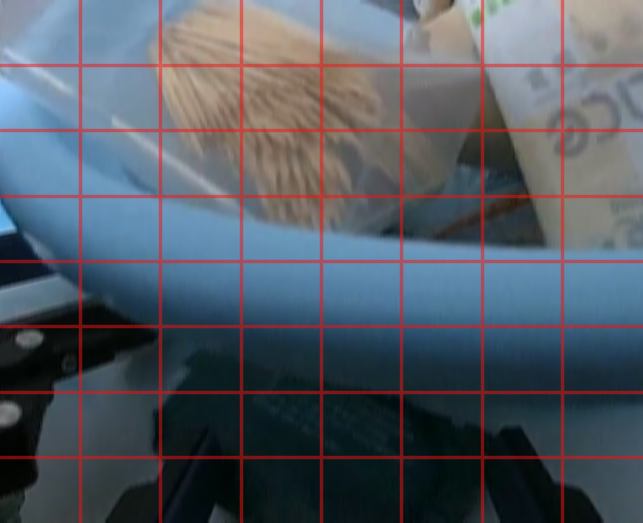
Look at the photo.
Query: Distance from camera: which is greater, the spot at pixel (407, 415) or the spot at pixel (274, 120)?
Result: the spot at pixel (407, 415)
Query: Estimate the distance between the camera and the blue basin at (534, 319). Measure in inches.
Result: 1.5 inches
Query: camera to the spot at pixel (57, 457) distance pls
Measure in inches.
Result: 5.7 inches
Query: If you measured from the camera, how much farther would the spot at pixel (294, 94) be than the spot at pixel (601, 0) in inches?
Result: 0.8 inches
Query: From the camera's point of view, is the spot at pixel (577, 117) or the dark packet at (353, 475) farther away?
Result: the dark packet at (353, 475)
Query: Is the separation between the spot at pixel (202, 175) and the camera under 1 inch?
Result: no
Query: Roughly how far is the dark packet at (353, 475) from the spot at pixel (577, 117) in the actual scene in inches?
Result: 3.6 inches
